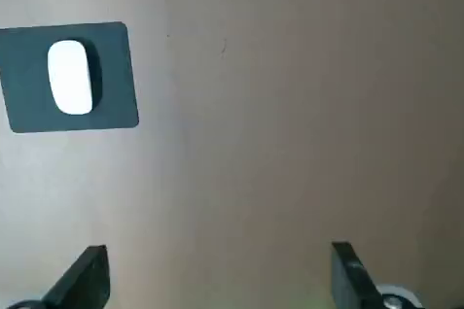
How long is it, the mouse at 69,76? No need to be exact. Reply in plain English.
Taking its longest dimension, the mouse at 69,76 measures about 113 millimetres.

